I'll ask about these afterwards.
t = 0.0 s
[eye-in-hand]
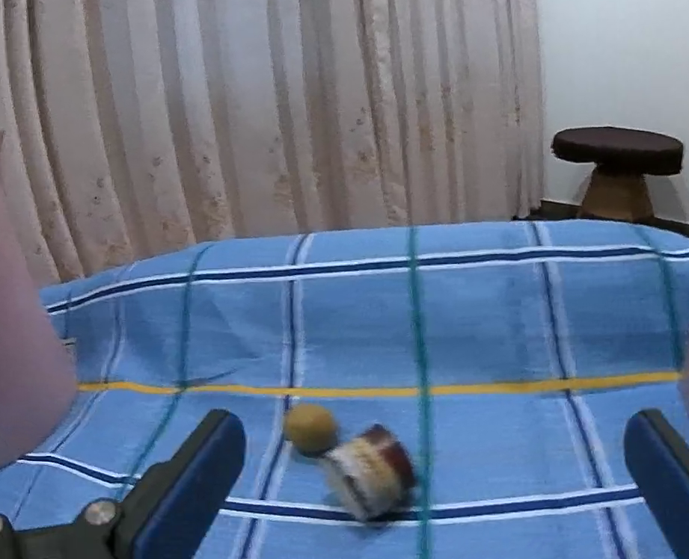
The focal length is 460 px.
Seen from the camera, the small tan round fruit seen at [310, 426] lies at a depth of 216 mm.
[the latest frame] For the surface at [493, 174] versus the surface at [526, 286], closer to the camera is the surface at [526, 286].
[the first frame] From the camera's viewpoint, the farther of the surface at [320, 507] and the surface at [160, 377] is the surface at [160, 377].
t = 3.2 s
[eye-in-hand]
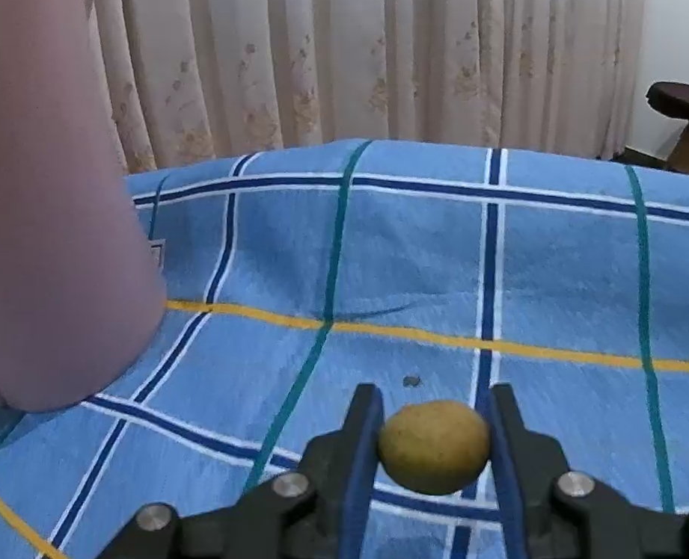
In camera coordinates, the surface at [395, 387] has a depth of 193 mm.
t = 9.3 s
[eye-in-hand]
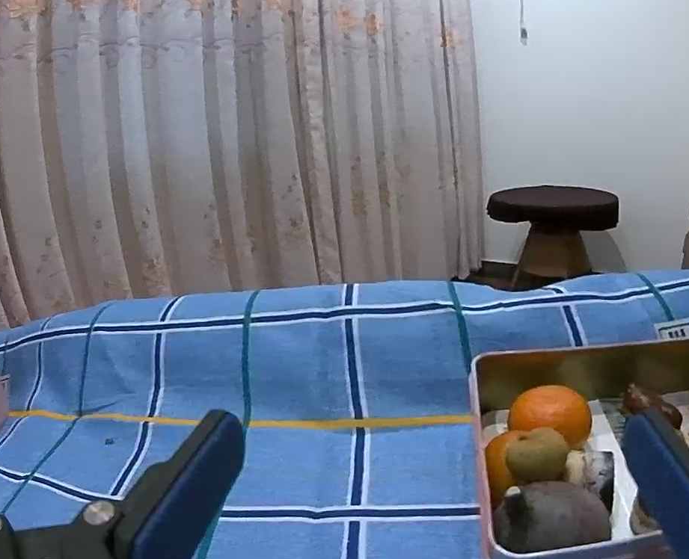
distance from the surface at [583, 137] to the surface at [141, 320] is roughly 2353 mm
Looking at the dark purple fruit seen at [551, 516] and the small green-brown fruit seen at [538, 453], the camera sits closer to the dark purple fruit.
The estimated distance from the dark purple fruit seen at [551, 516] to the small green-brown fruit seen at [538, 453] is 36 mm.
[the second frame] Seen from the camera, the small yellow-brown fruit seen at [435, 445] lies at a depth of 97 mm.
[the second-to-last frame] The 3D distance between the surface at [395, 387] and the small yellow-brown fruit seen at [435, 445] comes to 97 mm.
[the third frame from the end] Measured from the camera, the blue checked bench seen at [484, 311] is 252 mm away.
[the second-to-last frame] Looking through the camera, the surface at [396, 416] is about 106 mm away.
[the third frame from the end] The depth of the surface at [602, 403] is 209 mm.
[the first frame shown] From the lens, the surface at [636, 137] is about 1674 mm away.
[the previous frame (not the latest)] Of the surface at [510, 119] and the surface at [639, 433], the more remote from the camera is the surface at [510, 119].
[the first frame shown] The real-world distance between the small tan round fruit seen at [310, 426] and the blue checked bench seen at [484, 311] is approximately 117 mm.
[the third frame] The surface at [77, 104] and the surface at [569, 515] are 1109 mm apart.
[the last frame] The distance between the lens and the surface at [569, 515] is 136 mm.
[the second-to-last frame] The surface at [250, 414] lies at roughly 189 mm from the camera.
